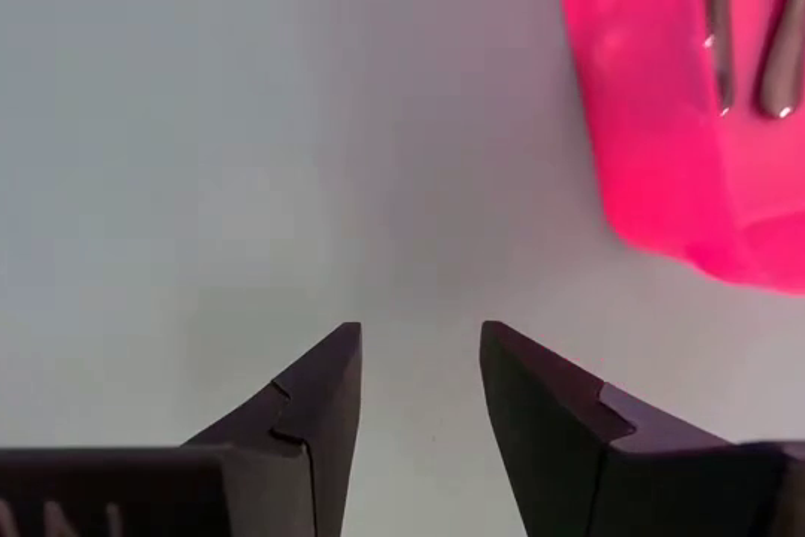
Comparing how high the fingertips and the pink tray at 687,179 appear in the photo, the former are lower.
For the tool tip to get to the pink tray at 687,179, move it 7.0 cm to the right, 3.3 cm up and 3.5 cm forward.
